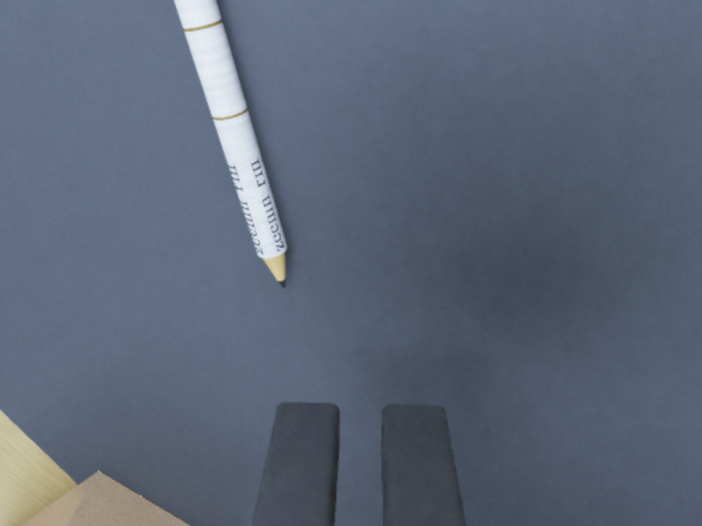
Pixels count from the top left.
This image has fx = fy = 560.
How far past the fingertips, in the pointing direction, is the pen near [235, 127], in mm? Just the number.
49
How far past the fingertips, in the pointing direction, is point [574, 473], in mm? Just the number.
63
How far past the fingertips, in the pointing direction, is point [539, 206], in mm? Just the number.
51
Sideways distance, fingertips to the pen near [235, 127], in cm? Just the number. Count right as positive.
-2.9
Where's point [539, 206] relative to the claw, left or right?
right
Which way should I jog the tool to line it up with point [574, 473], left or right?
right
